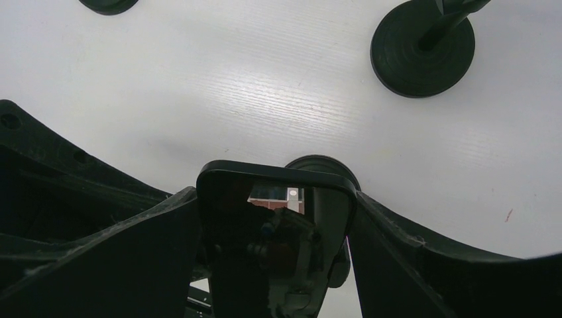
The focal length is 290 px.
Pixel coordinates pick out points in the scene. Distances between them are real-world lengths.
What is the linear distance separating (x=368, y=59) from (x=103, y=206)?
0.314 m

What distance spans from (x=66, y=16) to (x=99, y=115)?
0.489 ft

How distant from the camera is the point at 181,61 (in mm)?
379

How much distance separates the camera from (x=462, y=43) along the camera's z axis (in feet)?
1.029

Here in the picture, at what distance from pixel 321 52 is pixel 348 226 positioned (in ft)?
0.908

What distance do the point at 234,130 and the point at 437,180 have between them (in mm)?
257

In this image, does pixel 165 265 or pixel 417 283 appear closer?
pixel 417 283

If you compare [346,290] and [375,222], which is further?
[346,290]

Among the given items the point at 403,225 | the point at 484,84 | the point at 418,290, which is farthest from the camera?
the point at 484,84

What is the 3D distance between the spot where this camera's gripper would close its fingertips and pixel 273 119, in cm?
22.5

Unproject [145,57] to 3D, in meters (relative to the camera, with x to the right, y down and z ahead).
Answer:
(-0.181, -0.136, 0.386)

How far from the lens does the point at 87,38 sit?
15.66 inches

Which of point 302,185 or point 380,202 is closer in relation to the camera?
point 302,185

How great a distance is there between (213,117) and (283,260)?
27.3 centimetres

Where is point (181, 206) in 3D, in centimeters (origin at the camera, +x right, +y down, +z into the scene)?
(-3.8, 1.9, 11.2)

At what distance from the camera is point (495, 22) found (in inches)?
12.66

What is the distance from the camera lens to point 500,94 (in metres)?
0.324

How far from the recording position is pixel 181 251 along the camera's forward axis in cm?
11.2

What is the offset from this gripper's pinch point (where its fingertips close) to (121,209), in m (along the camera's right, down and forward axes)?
(-0.083, 0.010, 0.005)

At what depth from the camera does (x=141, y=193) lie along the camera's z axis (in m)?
0.159

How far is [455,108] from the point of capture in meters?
0.332

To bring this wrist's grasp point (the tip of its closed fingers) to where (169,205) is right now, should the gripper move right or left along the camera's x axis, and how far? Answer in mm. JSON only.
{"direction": "left", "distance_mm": 41}

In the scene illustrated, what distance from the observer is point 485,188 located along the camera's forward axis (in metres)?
0.332

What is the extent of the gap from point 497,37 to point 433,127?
0.122 meters

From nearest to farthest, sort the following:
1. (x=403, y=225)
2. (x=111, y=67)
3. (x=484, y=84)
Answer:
(x=403, y=225)
(x=484, y=84)
(x=111, y=67)

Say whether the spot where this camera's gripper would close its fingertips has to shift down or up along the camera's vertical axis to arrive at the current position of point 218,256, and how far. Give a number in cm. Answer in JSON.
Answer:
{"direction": "down", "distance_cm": 3.1}

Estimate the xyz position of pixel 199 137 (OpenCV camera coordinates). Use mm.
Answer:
(-106, -27, 380)
